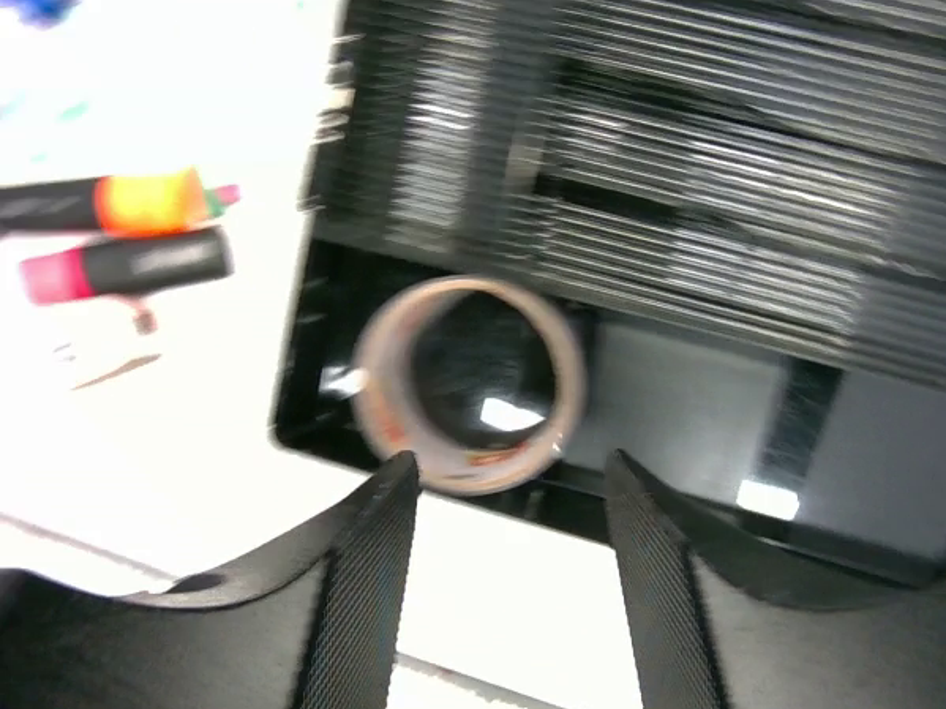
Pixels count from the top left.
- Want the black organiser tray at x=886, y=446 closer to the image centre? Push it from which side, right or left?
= right
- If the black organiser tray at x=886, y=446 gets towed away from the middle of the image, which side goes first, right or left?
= right
